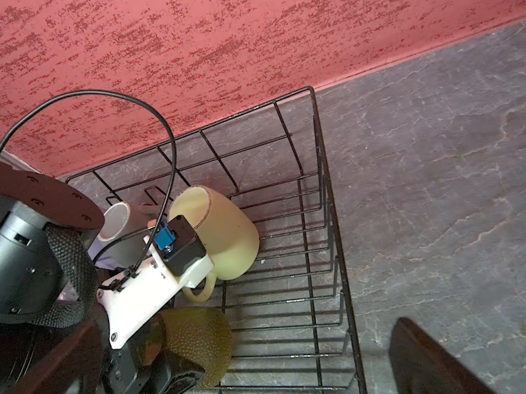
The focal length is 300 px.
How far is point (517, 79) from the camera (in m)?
0.37
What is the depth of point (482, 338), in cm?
26.1
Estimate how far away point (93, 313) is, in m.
0.21
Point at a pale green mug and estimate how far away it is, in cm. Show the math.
Location: (227, 240)
Edges: (204, 185), (224, 280)
Apparent size = sqrt((224 - 204)^2 + (280 - 185)^2) = 97 px
True size ≈ 11.3 cm
Distance from the camera = focal length * true size / apparent size = 300 * 11.3 / 97 = 34.9 cm
